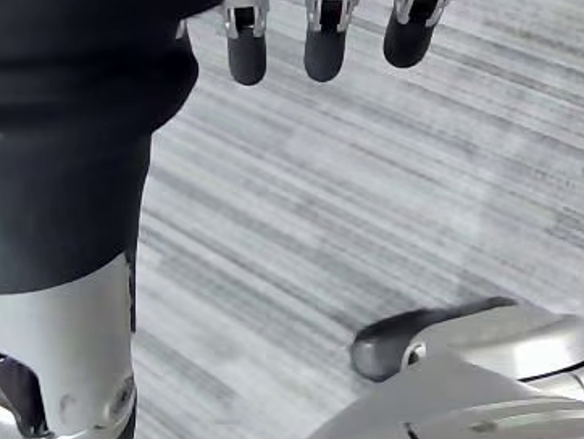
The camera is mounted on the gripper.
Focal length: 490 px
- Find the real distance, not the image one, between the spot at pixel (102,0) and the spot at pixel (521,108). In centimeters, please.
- about 61.3 cm
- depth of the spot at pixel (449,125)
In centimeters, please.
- about 59.2 cm
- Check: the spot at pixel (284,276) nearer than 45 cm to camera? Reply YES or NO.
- NO
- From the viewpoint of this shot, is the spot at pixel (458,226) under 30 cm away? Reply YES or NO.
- NO
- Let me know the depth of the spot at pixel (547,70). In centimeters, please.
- about 57.6 cm
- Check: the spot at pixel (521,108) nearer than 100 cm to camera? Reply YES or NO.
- YES
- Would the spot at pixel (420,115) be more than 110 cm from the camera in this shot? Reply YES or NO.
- NO
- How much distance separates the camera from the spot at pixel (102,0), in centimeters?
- about 4.5 cm
